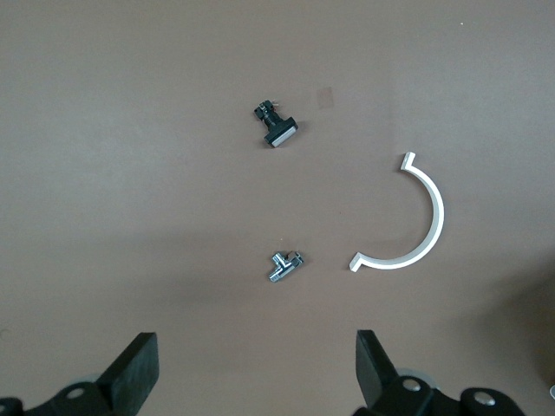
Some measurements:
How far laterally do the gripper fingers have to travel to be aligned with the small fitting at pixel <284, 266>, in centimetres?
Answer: right by 1.5 centimetres
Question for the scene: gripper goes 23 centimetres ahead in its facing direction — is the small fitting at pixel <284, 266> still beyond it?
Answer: yes
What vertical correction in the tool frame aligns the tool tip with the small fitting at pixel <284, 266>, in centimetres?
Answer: down by 5.2 centimetres
